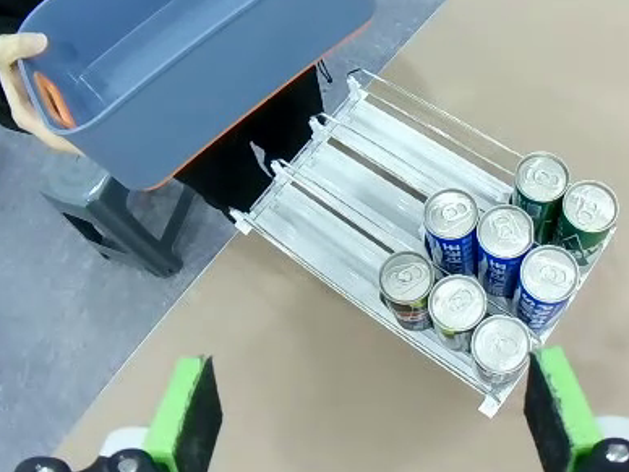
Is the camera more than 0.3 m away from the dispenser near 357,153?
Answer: Yes
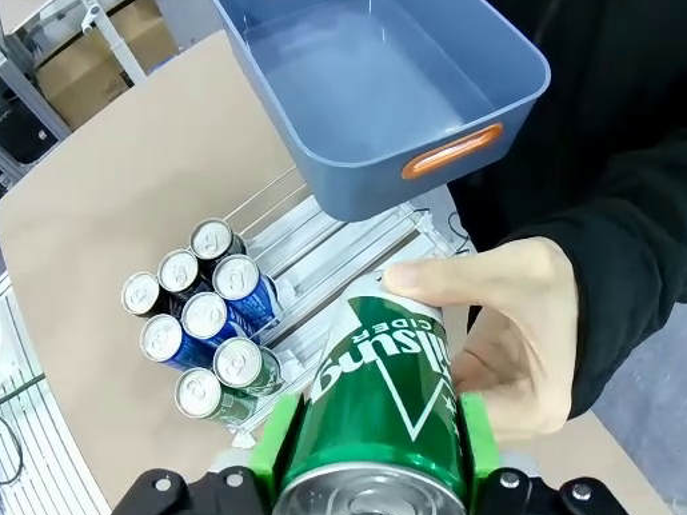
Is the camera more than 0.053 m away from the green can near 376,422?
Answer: Yes
